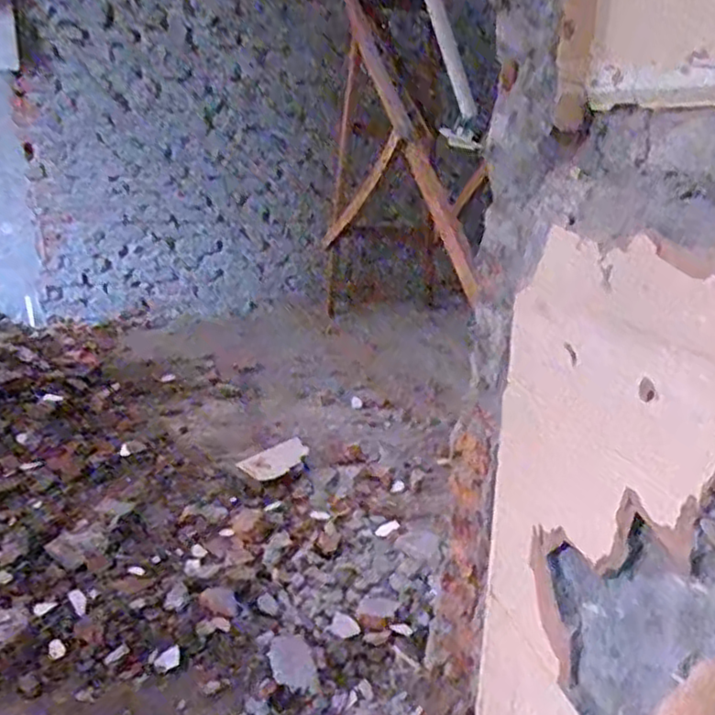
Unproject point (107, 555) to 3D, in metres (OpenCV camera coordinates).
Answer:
(-0.518, 0.412, 1.441)

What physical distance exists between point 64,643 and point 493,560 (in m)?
0.793

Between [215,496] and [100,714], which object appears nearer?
[100,714]

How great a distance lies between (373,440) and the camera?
214.2cm

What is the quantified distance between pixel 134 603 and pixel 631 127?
3.809 feet

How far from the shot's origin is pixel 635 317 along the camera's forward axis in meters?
0.636

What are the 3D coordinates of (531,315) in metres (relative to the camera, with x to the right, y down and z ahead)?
(0.204, -0.049, 0.817)

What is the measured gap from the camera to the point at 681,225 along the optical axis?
23.37 inches

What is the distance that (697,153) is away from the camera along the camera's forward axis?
62.2 cm

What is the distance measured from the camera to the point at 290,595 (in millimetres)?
1385

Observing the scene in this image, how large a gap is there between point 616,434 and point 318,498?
1.149 meters

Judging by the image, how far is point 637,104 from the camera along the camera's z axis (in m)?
0.727

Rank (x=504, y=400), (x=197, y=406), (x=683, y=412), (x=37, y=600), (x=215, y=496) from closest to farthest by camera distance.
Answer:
1. (x=683, y=412)
2. (x=504, y=400)
3. (x=37, y=600)
4. (x=215, y=496)
5. (x=197, y=406)

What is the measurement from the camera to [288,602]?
136.6 cm

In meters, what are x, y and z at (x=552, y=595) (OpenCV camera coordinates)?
(0.238, 0.290, 0.847)

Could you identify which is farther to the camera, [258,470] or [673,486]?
[258,470]

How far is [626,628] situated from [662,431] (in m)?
0.241

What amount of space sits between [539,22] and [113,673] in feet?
3.988

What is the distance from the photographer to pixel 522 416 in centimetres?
87.1

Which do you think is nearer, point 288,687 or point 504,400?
point 504,400

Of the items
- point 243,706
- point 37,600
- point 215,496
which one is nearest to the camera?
point 243,706

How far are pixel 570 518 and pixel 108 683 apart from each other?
0.883m

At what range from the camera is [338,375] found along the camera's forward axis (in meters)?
2.608
